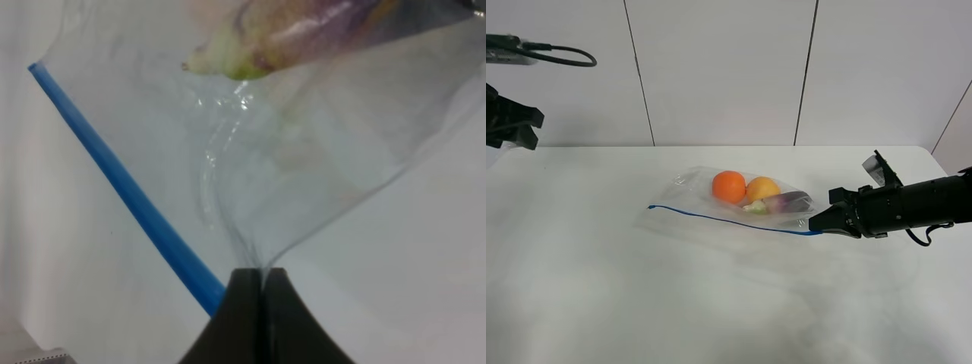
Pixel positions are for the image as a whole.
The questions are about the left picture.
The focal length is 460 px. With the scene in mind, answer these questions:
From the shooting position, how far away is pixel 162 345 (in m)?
0.30

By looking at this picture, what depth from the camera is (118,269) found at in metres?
0.34

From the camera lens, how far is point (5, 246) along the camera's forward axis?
0.49 metres

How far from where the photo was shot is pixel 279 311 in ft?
0.31

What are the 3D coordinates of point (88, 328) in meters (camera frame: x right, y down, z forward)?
(-0.121, 0.113, 0.363)

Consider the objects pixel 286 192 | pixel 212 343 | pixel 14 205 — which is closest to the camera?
pixel 212 343

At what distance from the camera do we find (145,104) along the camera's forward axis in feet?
1.06

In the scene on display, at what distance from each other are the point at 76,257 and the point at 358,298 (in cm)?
26.5

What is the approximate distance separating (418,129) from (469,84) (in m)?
0.02

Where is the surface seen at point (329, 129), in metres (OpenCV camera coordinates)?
(0.040, -0.025, 0.217)

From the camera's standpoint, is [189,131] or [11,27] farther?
[11,27]

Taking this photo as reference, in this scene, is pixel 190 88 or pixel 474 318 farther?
pixel 190 88

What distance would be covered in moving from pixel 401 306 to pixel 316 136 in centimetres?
8.5

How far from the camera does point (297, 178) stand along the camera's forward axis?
22.8cm

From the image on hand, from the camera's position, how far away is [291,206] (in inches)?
9.04

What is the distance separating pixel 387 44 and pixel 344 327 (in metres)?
0.12

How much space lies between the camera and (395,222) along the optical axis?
0.613ft

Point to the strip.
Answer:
(122,182)
